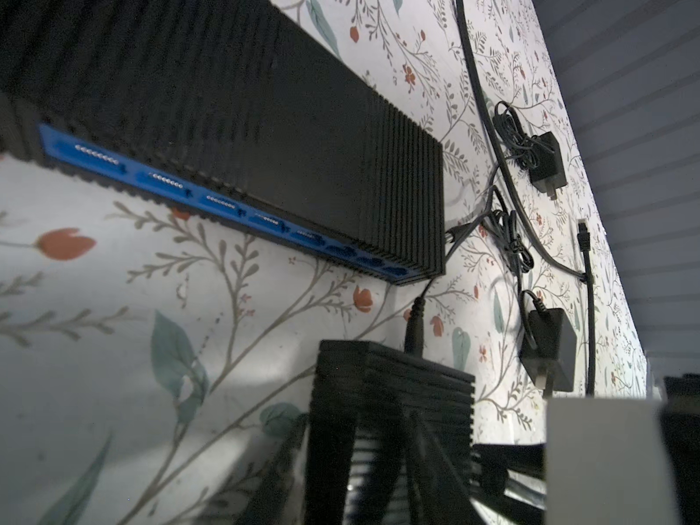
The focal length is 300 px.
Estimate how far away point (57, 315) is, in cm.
6.9
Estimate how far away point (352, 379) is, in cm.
9.4
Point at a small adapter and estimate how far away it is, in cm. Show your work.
Pixel: (551, 359)
Edge pixels: (546, 379), (552, 308)
Size in the image = √((552 − 546)² + (379 − 308)²) = 71 px
Real size ≈ 5.2 cm
Depth = focal length × real size / size in the image = 300 × 5.2 / 71 = 22.0 cm
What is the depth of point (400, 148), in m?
0.13
